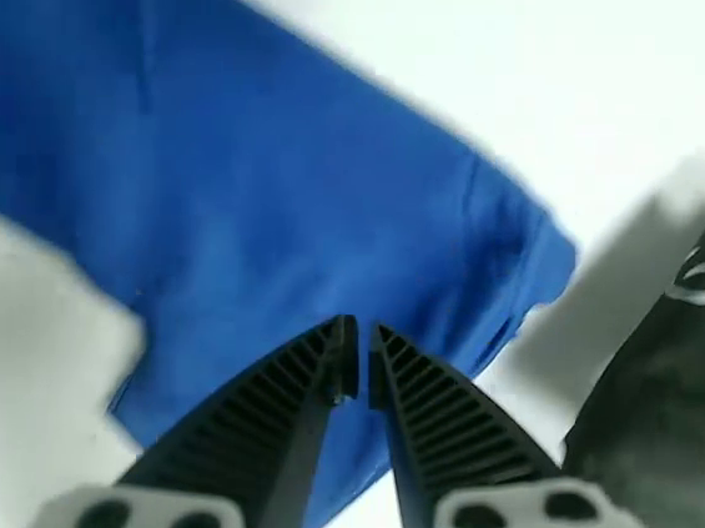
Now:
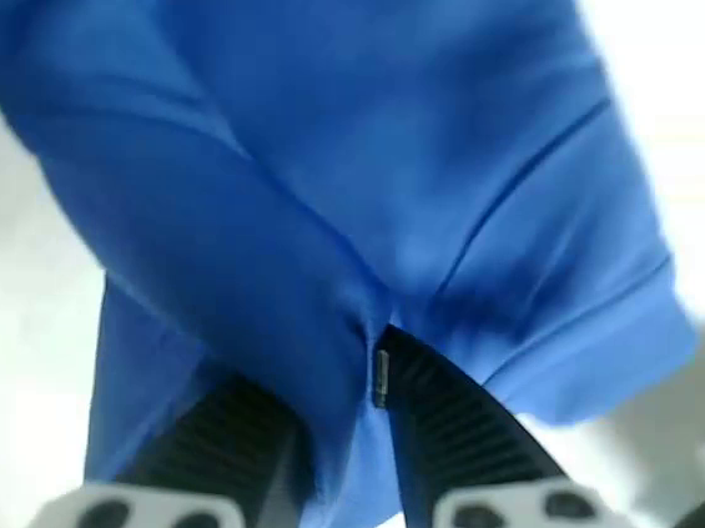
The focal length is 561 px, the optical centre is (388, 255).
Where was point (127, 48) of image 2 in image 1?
[177, 239]
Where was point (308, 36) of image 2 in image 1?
[271, 205]
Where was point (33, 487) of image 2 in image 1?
out of view
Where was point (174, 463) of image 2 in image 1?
on the gripper
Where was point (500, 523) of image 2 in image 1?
on the gripper
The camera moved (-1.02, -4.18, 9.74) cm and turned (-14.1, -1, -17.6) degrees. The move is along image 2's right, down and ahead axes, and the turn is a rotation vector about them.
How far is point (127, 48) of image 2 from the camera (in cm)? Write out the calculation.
In image 1: (177, 239)
Lens distortion: small
Corrected for the turn = (177, 239) rotated by (14.1, 1, 17.6) degrees = (214, 34)
Disparity in x = 214 − 127 = 87 px
Pixels from centre = 214 − 388 = -174 px
Depth = (focal length × move right − pixels from centre × move ahead) / disparity = (561 × (-1.02) − (-174) × 9.74) / 87 = (-572.22 − (-1694.76)) / 87 = 1122.54 / 87 = 12.9 cm
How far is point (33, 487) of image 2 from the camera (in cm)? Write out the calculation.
In image 1: out of view, so can't triangulate
Estimated depth ≈ 18.8 cm
